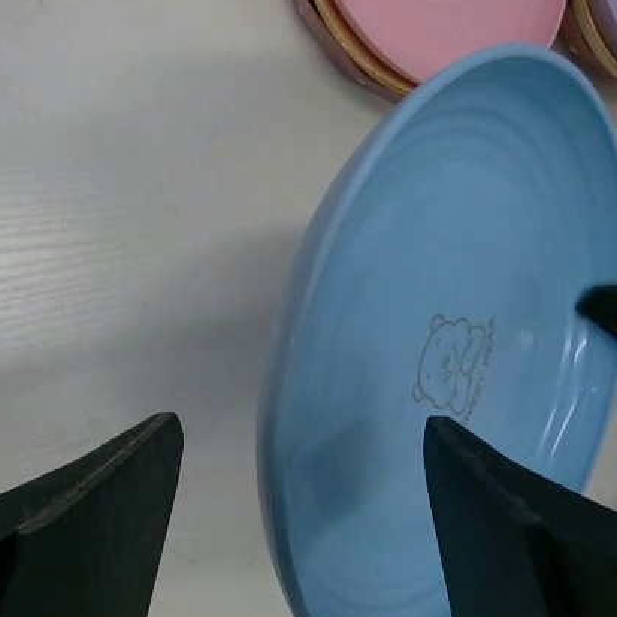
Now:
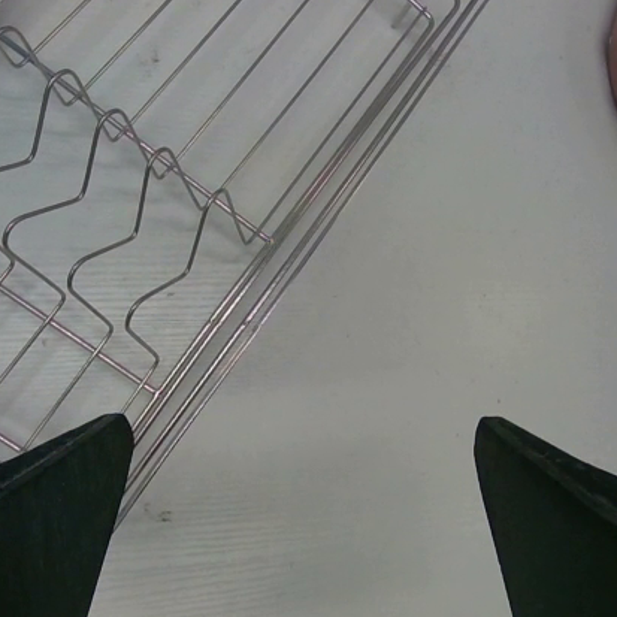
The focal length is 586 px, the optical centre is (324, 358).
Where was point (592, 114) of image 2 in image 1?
[266, 29]
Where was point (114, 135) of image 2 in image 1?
out of view
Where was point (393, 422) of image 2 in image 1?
hidden
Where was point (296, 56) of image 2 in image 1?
out of view
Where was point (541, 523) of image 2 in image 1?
on the gripper
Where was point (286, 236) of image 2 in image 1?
out of view
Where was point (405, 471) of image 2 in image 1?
hidden
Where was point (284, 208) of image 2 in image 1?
out of view
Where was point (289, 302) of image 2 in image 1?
out of view
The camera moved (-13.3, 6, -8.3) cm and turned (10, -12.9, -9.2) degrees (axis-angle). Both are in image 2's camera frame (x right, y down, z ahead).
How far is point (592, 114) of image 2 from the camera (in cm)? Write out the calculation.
Match in image 1: (266, 29)
Lens distortion: small
Corrected for the turn = (266, 29) rotated by (-10, 12.9, 9.2) degrees = (440, 155)
Shift in x = 440 - 592 = -152 px
Pixels from centre = 440 - 324 = 116 px
Depth = (focal length * move right - pixels from centre * move ahead) / shift = (586 * (-13.3) - 116 * (-8.3)) / (-152) = (-7793.8 - (-962.8)) / (-152) = -6831 / (-152) = 44.9 cm
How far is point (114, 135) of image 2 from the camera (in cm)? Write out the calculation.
Match in image 1: out of view, so can't triangulate
Estimated depth ~ 33.6 cm
